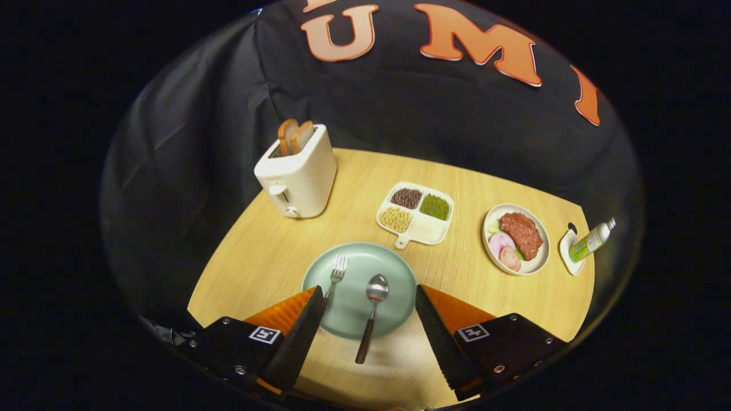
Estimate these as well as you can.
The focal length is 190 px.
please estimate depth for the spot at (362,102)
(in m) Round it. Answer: Approx. 0.53 m
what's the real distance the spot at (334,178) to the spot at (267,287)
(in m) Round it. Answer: Approx. 0.39 m
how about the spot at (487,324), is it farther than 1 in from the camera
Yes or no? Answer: Yes
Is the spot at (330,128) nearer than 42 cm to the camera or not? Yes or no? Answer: No
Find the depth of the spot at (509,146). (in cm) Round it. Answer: Approx. 42 cm
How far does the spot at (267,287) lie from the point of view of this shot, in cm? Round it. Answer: Approx. 32 cm
